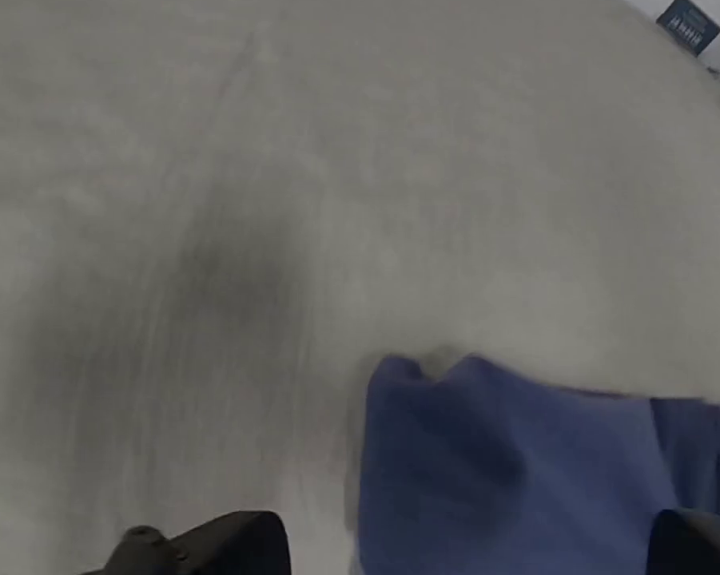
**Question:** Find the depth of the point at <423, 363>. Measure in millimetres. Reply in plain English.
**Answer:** The z-distance from the camera to the point at <423, 363> is 195 millimetres.

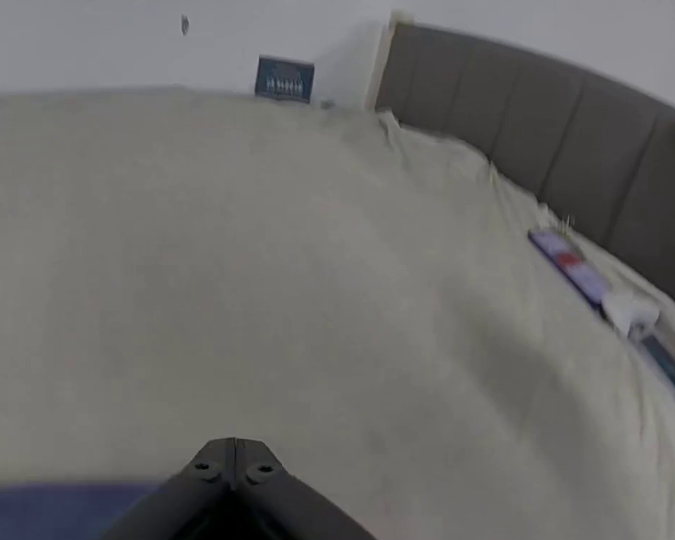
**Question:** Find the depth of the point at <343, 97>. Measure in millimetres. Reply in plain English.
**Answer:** The z-distance from the camera to the point at <343, 97> is 1224 millimetres.

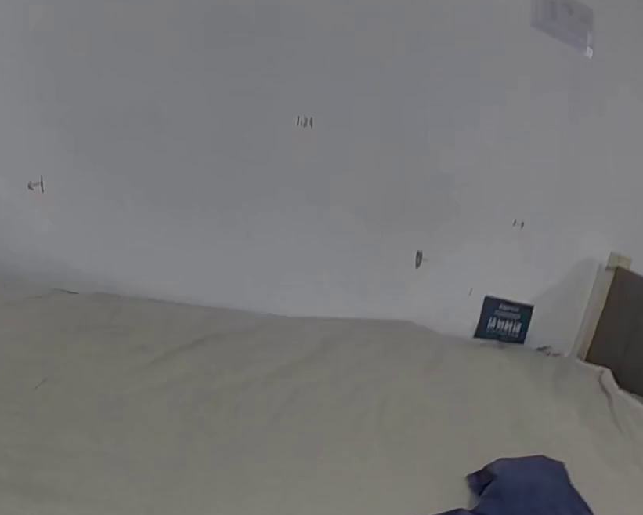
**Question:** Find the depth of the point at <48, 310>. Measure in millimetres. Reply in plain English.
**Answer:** The z-distance from the camera to the point at <48, 310> is 808 millimetres.

